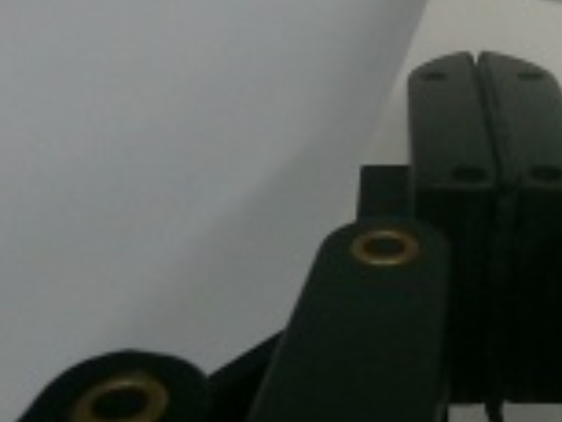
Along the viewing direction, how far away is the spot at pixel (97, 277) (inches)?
~5.7 in
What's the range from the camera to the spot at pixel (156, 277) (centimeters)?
~14.3 cm
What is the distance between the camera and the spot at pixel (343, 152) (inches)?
~5.7 in
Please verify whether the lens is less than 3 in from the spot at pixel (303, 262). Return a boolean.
False
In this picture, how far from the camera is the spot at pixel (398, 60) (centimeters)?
~14.8 cm
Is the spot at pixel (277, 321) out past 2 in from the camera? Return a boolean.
True
